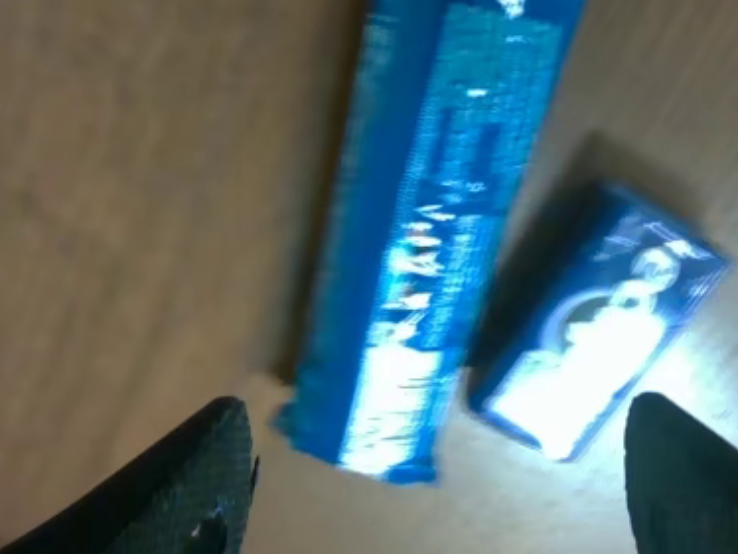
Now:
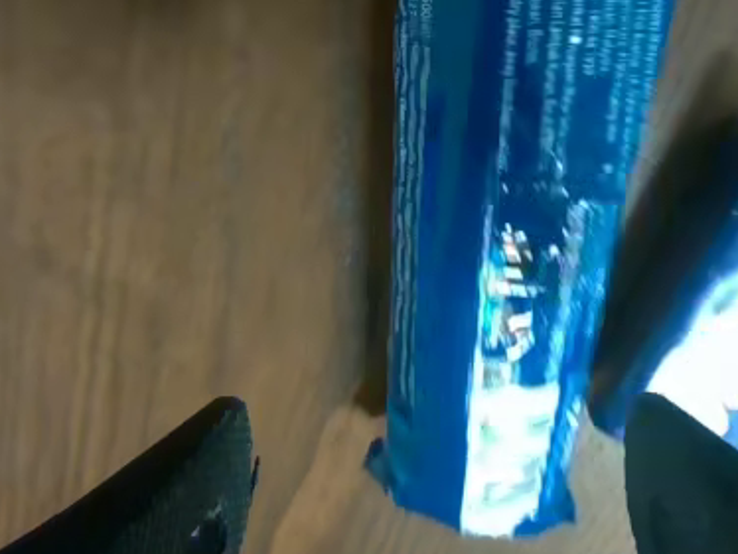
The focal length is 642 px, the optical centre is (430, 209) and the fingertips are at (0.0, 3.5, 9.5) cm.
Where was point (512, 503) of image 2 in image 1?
[385, 451]
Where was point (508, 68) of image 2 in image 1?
[430, 108]
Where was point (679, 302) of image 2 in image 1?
[538, 313]
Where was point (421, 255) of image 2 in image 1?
[349, 236]
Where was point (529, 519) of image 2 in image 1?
[399, 467]
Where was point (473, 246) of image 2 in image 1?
[389, 231]
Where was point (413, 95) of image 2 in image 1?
[364, 116]
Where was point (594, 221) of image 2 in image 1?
[480, 228]
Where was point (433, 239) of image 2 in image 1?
[359, 224]
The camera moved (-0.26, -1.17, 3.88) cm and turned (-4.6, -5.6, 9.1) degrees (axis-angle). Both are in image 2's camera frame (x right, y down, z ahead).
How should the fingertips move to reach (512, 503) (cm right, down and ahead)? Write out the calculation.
In image 1: (385, 451)
Lens distortion: small
Without the rotation = (385, 451) rotated by (4.6, 5.6, -9.1) degrees = (482, 393)
Shift in y = 393 - 503 = -110 px
Pixels from centre = 393 - 209 = 184 px
Depth = (focal length * move down - pixels from centre * move ahead) / shift = (642 * (-1.17) - 184 * 3.88) / (-110) = (-751.14 - 713.92) / (-110) = -1465.06 / (-110) = 13.3 cm
Right of the camera = (x - centre x) * depth / focal length = (512 - 430) * 13.3 / 642 = 1.7 cm
Down from the camera = (y - centre y) * depth / focal length = (503 - 209) * 13.3 / 642 = 6.1 cm
From the fingertips = (right, down, depth) - fingertips = (1.7, 6.1, 13.3) - (0.0, 3.5, 9.5) = (1.7, 2.6, 3.8) cm
Between the fingers? no
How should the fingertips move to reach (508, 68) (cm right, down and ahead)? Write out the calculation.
In image 1: (430, 108)
Lens distortion: small
Without the rotation = (430, 108) rotated by (4.6, 5.6, -9.1) degrees = (473, 50)
Shift in x = 473 - 508 = -35 px
Pixels from centre = 473 - 430 = 43 px
Depth = (focal length * move right - pixels from centre * move ahead) / shift = (642 * (-0.26) - 43 * 3.88) / (-35) = (-166.92 - 166.84) / (-35) = -333.76 / (-35) = 9.5 cm
Right of the camera = (x - centre x) * depth / focal length = (508 - 430) * 9.5 / 642 = 1.2 cm
Down from the camera = (y - centre y) * depth / focal length = (68 - 209) * 9.5 / 642 = -2.1 cm
From the fingertips = (right, down, depth) - fingertips = (1.2, -2.1, 9.5) - (0.0, 3.5, 9.5) = (1.2, -5.6, 0.0) cm
Between the fingers? no
